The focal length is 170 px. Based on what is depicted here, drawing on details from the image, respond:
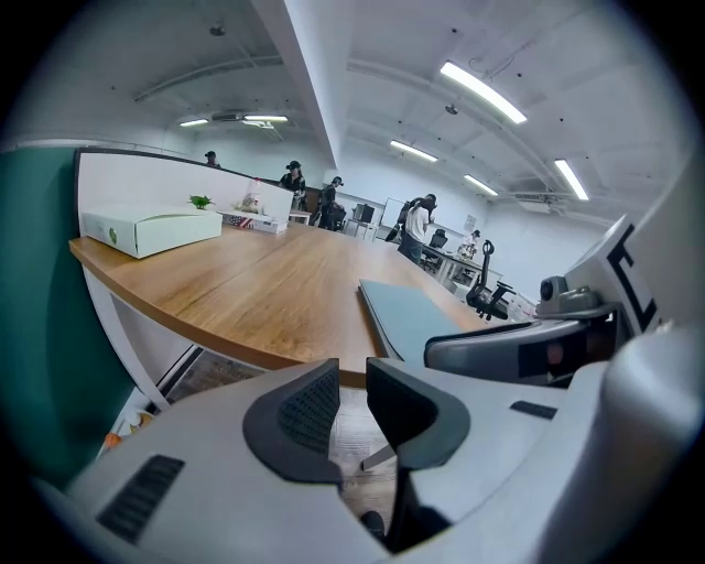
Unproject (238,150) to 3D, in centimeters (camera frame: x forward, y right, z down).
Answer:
(373.8, -339.9, -388.1)

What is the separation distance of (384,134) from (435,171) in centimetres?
199.8

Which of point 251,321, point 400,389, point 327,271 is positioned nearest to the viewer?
point 400,389

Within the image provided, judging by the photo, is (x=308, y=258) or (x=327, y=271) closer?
(x=327, y=271)

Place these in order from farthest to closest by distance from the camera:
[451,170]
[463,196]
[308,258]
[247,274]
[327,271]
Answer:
1. [463,196]
2. [451,170]
3. [308,258]
4. [327,271]
5. [247,274]

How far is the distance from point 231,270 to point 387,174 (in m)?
5.368

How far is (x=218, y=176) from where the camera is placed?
0.571 metres

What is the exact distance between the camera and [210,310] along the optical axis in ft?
0.476

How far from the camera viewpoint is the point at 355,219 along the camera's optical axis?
14.535ft

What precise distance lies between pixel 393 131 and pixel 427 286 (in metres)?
4.775

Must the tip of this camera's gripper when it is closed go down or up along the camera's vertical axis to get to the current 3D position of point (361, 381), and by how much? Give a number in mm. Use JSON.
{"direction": "down", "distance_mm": 44}

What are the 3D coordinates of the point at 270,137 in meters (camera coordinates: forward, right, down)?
(3.689, -2.318, -4.088)

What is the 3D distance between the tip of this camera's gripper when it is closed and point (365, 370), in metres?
0.044

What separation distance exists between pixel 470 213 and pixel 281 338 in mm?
6552

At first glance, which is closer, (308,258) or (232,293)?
(232,293)

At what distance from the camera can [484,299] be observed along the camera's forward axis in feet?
5.796

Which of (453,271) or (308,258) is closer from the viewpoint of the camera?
(308,258)

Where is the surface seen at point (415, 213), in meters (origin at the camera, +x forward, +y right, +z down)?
(2.391, 1.014, -1.006)

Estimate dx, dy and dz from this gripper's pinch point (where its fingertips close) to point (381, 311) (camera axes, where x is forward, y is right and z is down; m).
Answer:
(0.129, 0.038, -0.004)

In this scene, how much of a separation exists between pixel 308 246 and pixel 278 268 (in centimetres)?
22.1

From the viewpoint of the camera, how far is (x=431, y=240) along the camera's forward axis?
14.948 ft

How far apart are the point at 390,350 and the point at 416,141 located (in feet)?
16.965

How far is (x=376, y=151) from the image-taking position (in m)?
4.181

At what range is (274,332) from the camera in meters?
0.152

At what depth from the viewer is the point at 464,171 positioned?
384.0 centimetres

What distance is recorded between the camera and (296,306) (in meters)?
0.202

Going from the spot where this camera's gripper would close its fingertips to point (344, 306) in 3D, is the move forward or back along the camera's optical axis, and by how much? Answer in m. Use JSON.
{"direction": "forward", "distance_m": 0.125}
